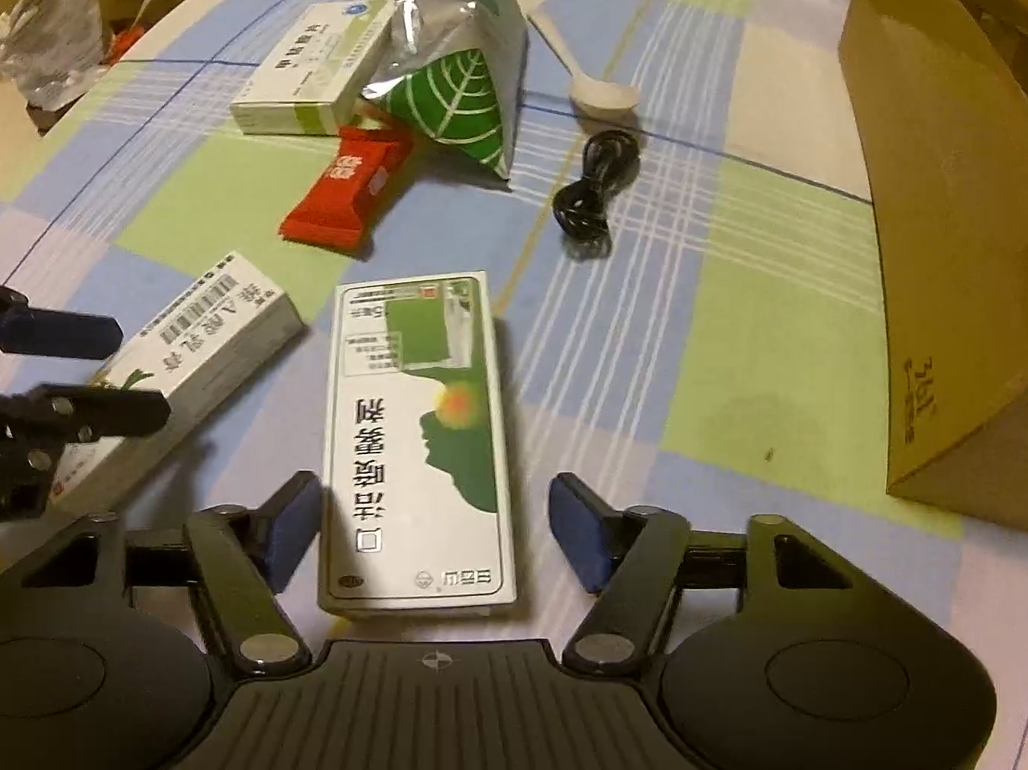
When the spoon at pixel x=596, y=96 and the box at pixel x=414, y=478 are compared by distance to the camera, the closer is the box.
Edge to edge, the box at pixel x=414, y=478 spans 2.1 inches.
